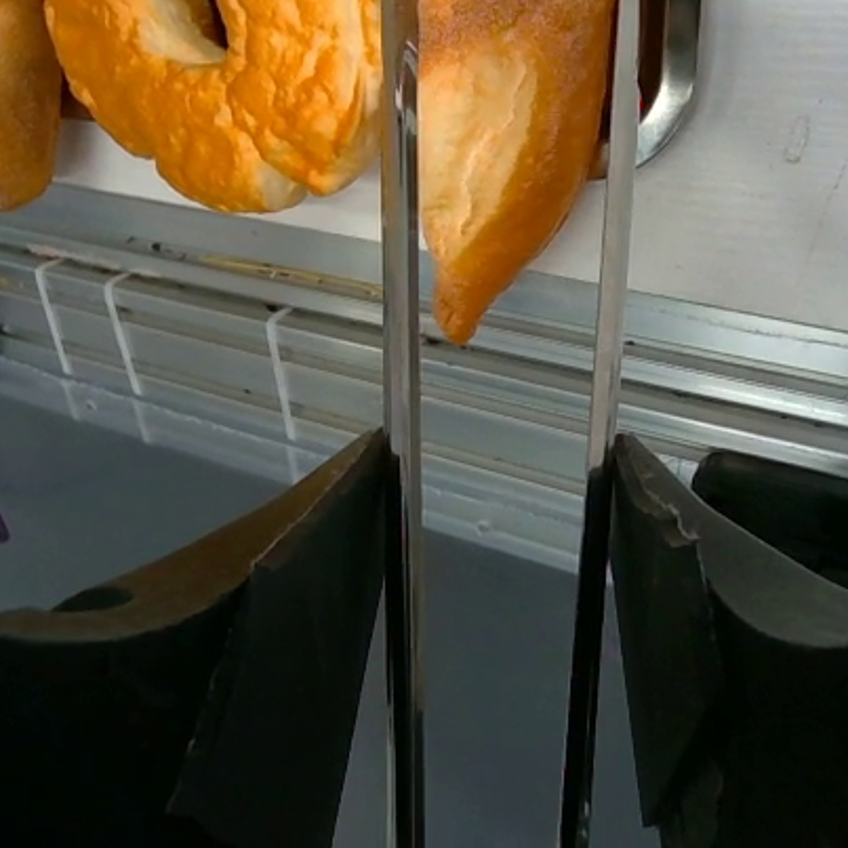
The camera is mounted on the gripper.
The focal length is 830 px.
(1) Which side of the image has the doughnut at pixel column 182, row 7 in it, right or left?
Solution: left
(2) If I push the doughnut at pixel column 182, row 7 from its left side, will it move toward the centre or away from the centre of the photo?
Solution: toward the centre
